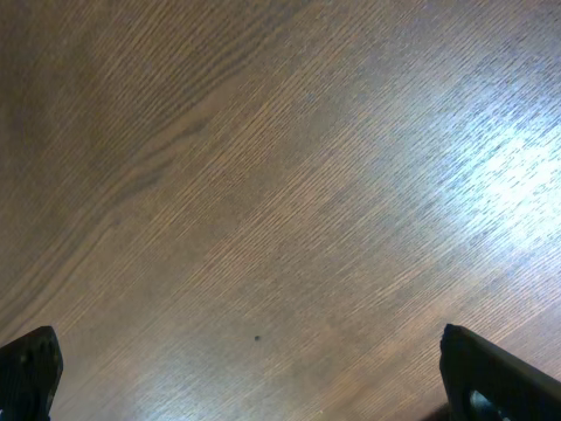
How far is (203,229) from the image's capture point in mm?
273

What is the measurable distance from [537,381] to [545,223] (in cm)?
25.9

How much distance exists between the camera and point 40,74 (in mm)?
229

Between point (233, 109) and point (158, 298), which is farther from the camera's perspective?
point (158, 298)

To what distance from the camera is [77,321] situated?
29.3cm

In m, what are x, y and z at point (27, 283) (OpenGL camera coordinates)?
(-0.200, -0.058, -0.280)

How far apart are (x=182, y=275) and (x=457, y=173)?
0.686ft

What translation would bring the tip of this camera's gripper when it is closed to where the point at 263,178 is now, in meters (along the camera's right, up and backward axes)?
(-0.002, 0.057, -0.169)

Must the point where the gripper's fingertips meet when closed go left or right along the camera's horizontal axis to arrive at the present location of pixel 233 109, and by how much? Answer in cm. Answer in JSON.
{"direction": "left", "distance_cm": 2.1}

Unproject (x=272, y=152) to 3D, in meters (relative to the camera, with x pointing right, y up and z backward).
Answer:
(-0.006, 0.039, -0.257)

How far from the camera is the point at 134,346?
0.30 m

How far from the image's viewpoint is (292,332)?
308 millimetres

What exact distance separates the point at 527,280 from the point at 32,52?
0.38 metres

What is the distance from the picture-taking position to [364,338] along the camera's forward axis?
31.3 centimetres

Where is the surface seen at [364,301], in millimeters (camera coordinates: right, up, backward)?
(64, -70, -301)

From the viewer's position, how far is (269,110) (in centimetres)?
24.8

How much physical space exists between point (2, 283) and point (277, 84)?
0.26 m

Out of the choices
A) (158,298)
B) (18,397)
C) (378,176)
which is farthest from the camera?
(158,298)

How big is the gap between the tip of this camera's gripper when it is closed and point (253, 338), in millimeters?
225

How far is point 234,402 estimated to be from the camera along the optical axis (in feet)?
1.08

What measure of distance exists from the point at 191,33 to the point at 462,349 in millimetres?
221

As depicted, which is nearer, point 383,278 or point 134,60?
point 134,60

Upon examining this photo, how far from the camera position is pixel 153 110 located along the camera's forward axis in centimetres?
24.3

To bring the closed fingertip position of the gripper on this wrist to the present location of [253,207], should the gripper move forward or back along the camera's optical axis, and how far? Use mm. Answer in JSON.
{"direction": "forward", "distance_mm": 175}

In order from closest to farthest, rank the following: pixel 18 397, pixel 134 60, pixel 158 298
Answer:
1. pixel 18 397
2. pixel 134 60
3. pixel 158 298

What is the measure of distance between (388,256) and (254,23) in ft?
0.61

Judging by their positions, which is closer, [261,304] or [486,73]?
[486,73]
